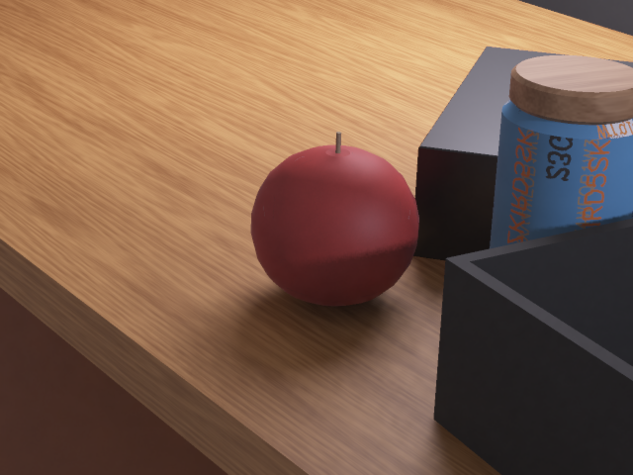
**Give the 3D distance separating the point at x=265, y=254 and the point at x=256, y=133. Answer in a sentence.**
It's about 26.7 cm.

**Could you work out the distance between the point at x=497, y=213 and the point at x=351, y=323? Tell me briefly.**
Approximately 8.8 cm.

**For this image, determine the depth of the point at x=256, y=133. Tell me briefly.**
Roughly 94.8 cm from the viewpoint.

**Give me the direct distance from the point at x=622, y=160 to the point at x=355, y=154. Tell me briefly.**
About 12.8 cm.

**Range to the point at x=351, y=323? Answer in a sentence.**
It's about 69.9 cm away.

